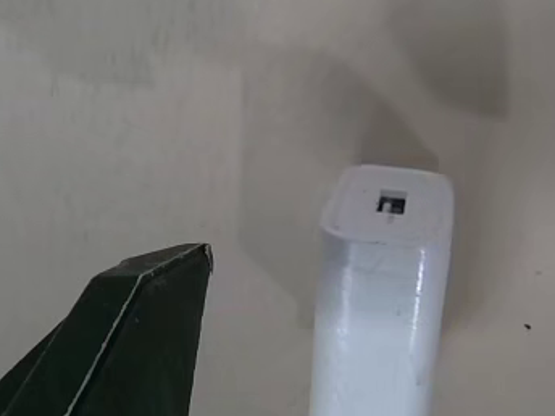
Give me the range from the camera to the white charger located at [381, 315].
[a] 6.1 cm
[b] 11.5 cm
=> b
What is the distance between the camera and the surface at [12, 39]?
[a] 15.4 cm
[b] 32.8 cm
=> a
Distance from the white charger located at [381, 315] to the surface at [12, 39]?
[a] 26.4 cm
[b] 41.4 cm
[c] 16.8 cm
[d] 10.7 cm
=> d
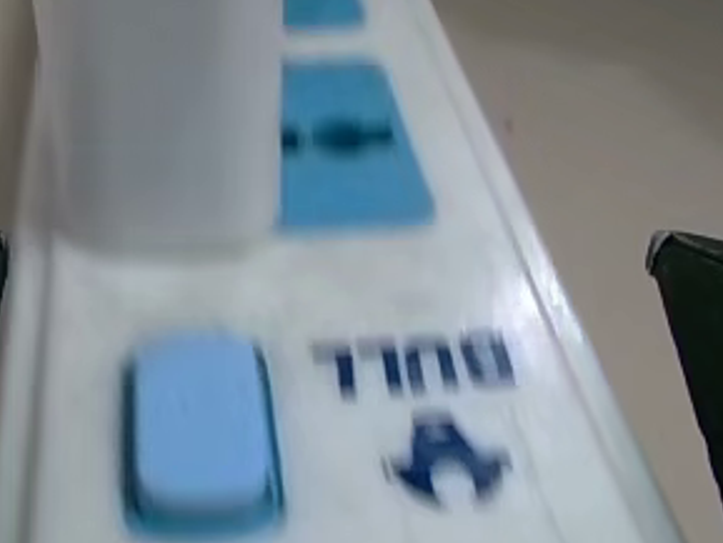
Give me the range from the camera to the power strip located at [436, 409].
[a] 9.9 cm
[b] 17.6 cm
=> a
What is the distance between the camera and the surface at [711, 291]?
[a] 9.6 cm
[b] 19.6 cm
[c] 13.7 cm
=> a
Distance from the surface at [711, 291] to the power strip located at [436, 409]?
[a] 22.3 cm
[b] 11.1 cm
[c] 2.8 cm
[d] 5.5 cm
=> c
